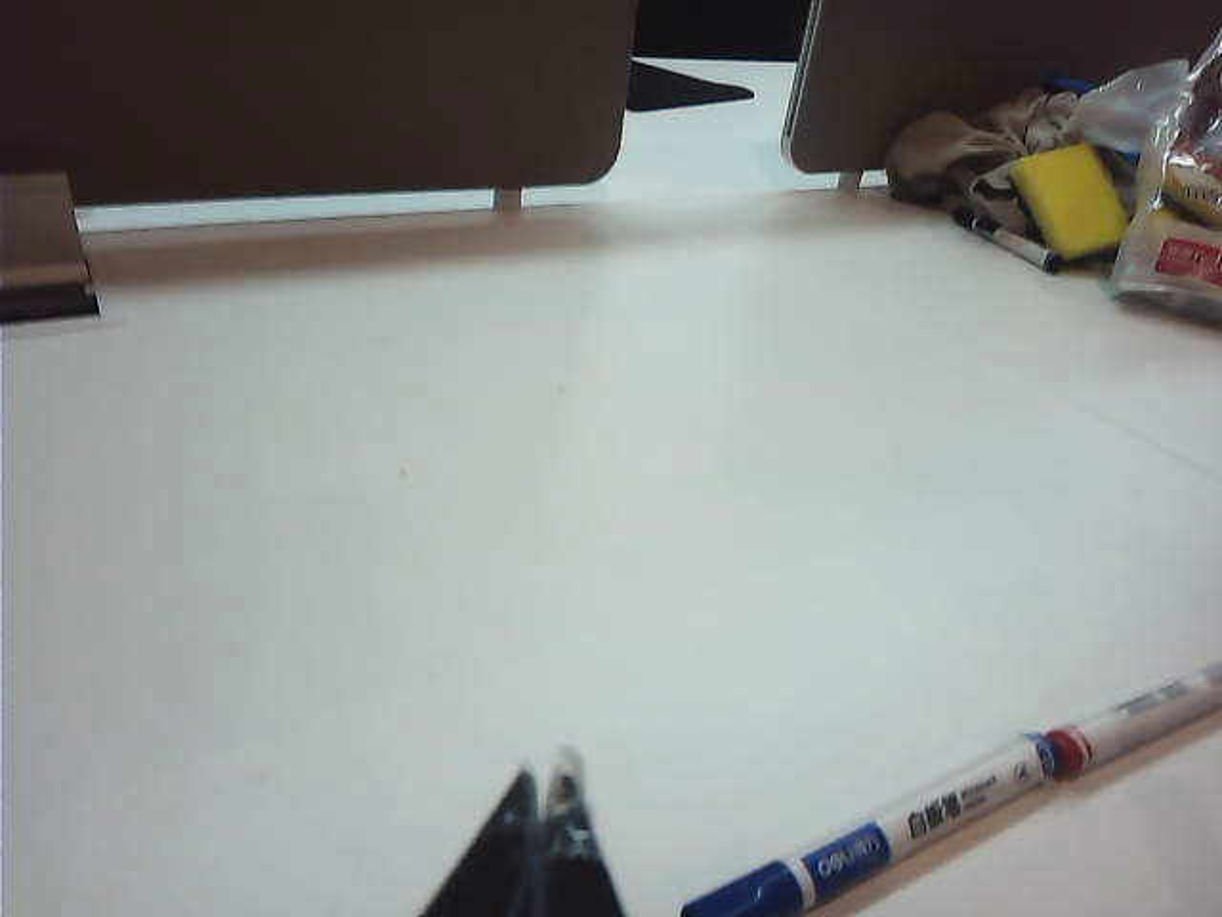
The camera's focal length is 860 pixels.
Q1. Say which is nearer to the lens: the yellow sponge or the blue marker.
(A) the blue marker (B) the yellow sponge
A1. A

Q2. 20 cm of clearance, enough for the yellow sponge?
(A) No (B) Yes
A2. B

